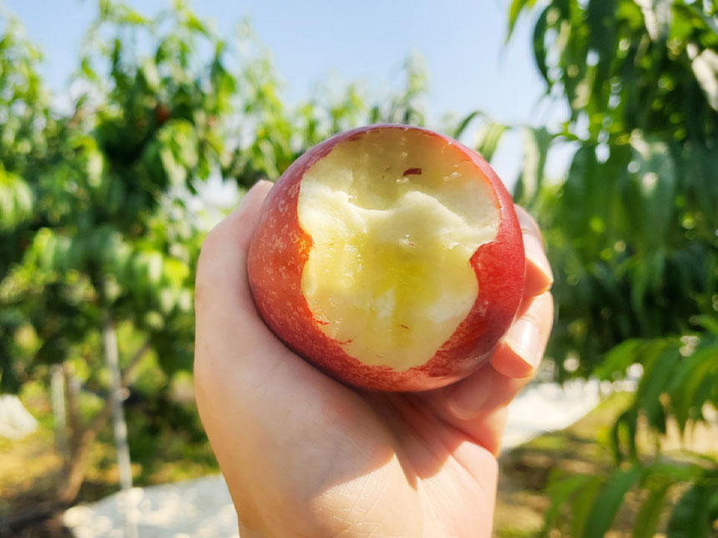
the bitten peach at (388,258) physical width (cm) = 6.9
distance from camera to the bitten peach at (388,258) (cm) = 17.7
